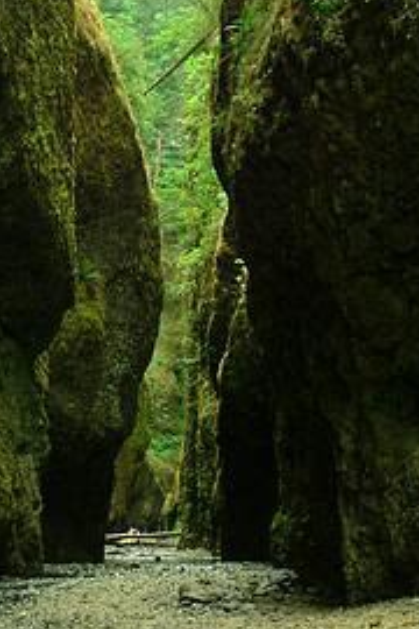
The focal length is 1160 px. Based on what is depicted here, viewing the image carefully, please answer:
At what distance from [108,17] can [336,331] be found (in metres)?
28.8

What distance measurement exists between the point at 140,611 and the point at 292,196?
188 inches

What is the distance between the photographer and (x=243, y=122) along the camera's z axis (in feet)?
44.3

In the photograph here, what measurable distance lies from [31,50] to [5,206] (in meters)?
2.75

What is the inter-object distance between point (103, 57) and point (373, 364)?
18.5 meters

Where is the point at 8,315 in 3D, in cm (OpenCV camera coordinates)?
(-366, 2, 2109)

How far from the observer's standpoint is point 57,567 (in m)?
22.9

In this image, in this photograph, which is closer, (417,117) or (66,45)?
(417,117)

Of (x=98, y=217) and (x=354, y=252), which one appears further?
(x=98, y=217)

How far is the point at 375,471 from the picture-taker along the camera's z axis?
11826 millimetres

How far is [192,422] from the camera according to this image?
29.5m

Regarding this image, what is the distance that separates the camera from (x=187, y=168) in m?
33.4

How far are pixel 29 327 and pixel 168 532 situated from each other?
76.2ft

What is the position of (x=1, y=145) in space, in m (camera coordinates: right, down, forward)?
(-3.39, -2.72, 19.17)

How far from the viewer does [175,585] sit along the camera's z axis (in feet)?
49.3

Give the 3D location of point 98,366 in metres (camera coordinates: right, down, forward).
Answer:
(-2.65, 1.25, 27.71)

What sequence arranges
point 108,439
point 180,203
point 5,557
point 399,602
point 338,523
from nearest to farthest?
point 399,602, point 338,523, point 5,557, point 108,439, point 180,203

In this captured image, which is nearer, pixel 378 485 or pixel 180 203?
pixel 378 485

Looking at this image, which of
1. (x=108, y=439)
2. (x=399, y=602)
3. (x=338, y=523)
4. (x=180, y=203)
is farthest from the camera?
(x=180, y=203)

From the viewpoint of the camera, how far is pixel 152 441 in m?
47.7

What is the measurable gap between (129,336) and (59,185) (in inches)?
319

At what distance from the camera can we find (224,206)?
2699cm

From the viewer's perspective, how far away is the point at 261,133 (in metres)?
12.9
